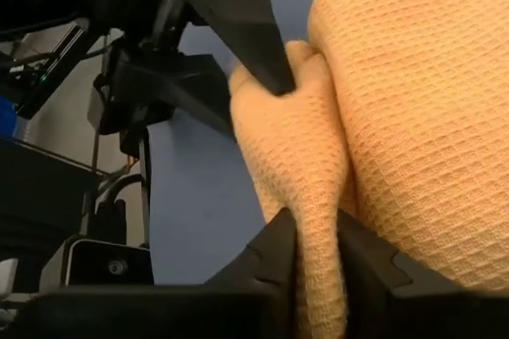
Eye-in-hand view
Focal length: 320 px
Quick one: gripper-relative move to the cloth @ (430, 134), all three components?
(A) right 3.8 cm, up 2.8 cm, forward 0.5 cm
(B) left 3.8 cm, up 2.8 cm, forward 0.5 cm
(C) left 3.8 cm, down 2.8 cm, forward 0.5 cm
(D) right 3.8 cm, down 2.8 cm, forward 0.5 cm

(A)

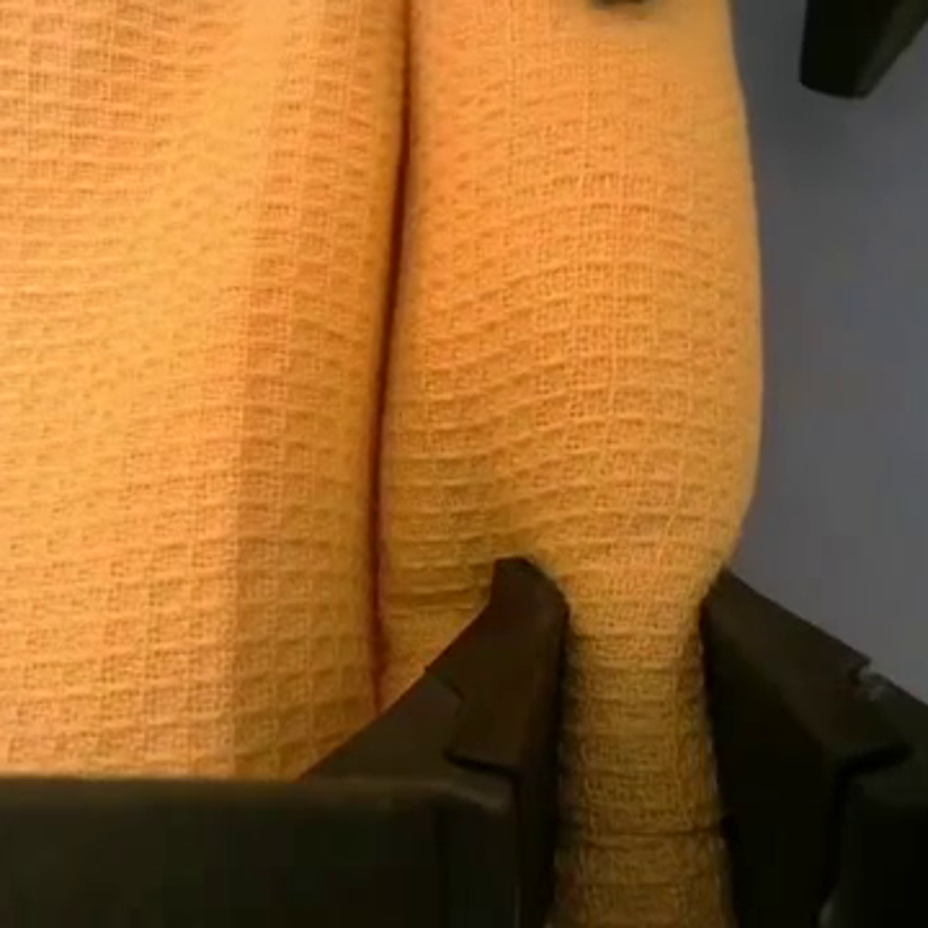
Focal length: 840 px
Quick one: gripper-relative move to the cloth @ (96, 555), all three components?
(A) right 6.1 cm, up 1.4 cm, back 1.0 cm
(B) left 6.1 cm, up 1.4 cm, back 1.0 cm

(B)

